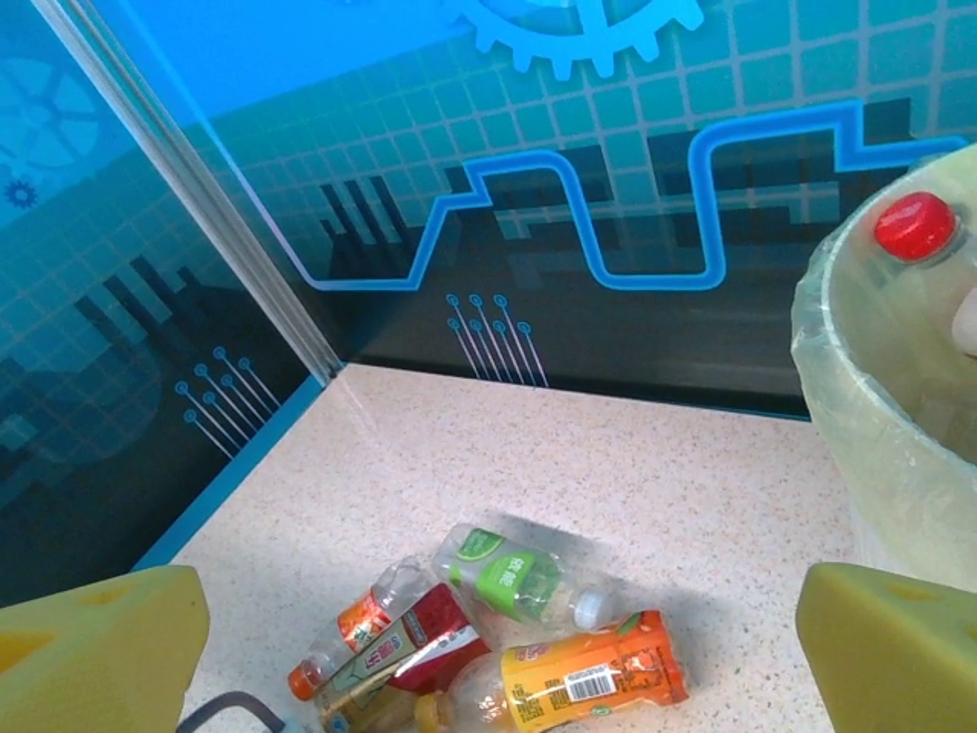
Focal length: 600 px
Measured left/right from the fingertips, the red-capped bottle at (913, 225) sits 198 millimeters to the right.
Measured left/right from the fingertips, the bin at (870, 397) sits 140 millimeters to the right.
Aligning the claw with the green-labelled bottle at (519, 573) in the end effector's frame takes 21 millimeters to the right and 297 millimeters down.
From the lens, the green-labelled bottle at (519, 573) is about 496 millimeters away.
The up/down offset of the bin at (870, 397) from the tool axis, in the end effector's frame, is 34 millimeters down.
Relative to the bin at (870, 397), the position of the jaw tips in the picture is lower.
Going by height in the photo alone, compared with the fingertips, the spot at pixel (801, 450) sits higher.
